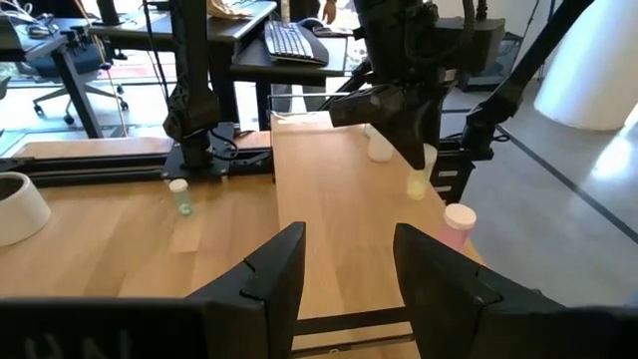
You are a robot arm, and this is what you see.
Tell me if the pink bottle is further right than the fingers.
yes
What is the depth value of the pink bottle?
281 mm
